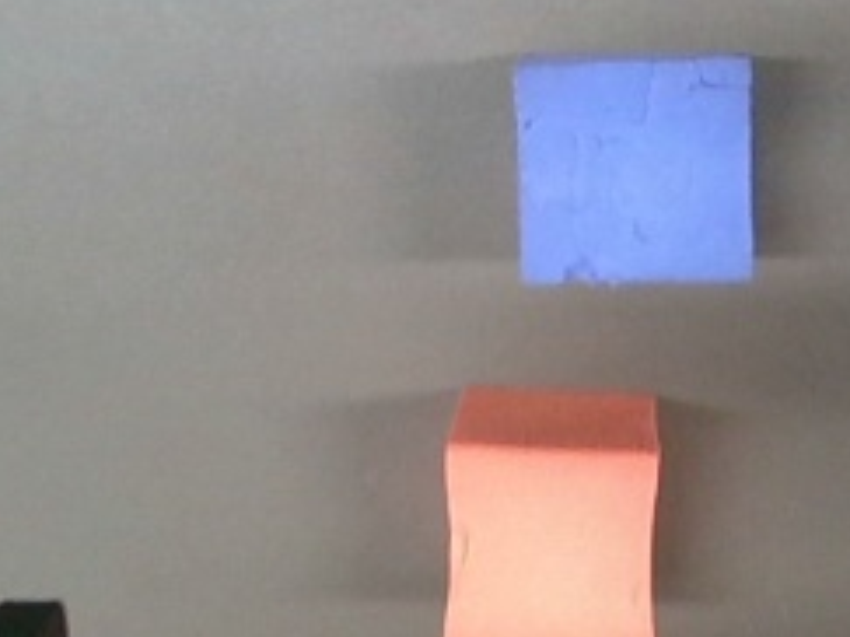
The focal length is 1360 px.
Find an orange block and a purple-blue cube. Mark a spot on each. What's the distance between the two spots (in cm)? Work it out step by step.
Orange block: at (550, 467), depth: about 36.4 cm
Purple-blue cube: at (627, 145), depth: about 35.1 cm
Offset in the image plane: about 8.8 cm
Depth offset = 36.4 - 35.1 = 1.3 cm
Distance = sqrt(offset in the image plane^2 + depth offset^2) = sqrt(8.8^2 + 1.3^2) = 8.9 cm
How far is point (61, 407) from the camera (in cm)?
42.3
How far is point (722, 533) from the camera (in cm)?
42.5
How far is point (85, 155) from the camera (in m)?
0.41
